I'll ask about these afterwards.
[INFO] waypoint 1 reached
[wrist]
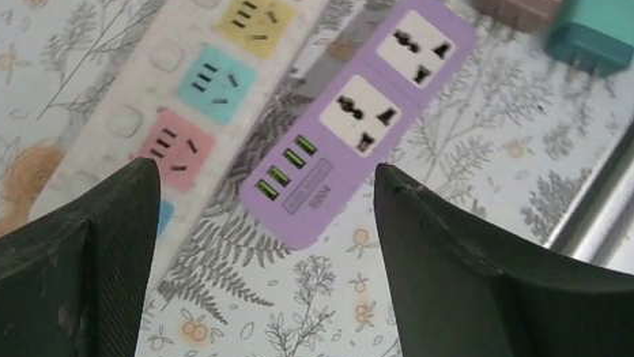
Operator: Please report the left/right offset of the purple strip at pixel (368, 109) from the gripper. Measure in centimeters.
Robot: 5.6 to the right
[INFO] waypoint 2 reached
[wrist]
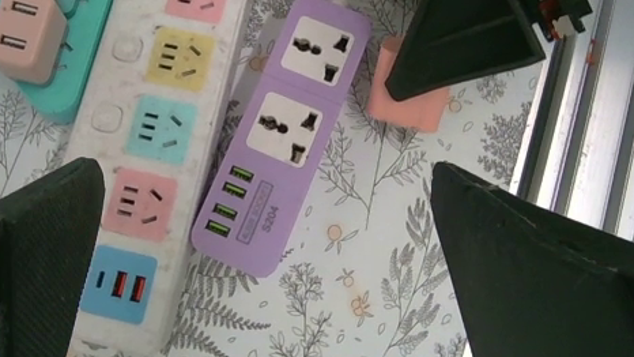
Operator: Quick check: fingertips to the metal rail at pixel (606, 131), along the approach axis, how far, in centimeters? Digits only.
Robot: 11.6
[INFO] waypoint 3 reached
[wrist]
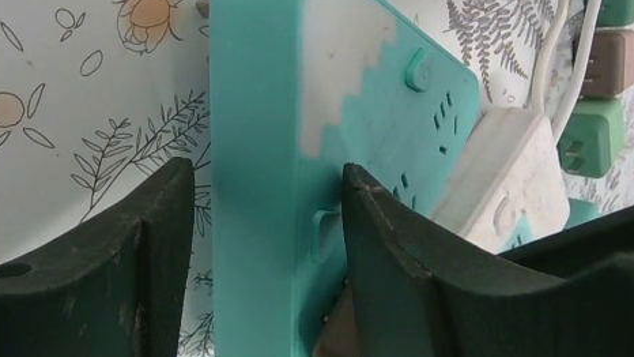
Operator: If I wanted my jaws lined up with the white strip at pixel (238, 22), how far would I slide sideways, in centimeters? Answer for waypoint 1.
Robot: 1.5 to the left
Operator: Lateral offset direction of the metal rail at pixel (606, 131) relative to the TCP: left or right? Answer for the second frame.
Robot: right
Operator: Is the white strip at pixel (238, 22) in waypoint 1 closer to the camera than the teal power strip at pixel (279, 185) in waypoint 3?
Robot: No.
